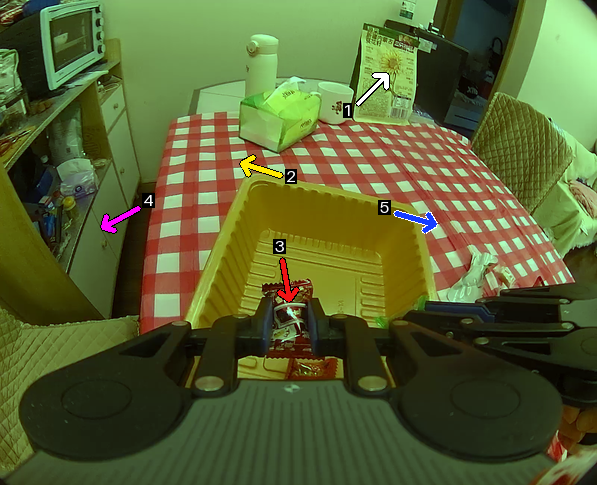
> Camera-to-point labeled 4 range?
85.5 centimeters.
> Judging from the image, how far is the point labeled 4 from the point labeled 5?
102.4 centimeters.
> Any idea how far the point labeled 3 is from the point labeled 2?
34.2 centimeters.
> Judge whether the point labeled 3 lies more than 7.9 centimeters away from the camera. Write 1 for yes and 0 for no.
1
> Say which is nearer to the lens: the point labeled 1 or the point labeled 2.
The point labeled 2.
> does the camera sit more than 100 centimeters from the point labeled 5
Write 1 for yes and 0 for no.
0
